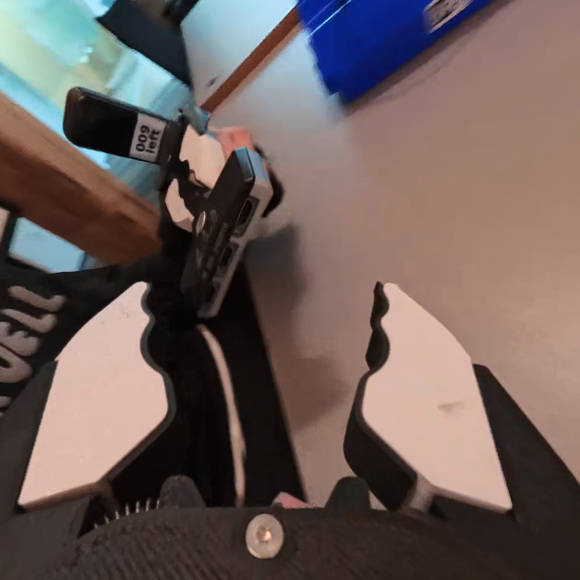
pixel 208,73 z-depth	891 millimetres
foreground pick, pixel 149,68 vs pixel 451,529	Pixel 451,529
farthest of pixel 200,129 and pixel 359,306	Pixel 359,306
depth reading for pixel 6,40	4118 millimetres
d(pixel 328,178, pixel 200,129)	208 millimetres
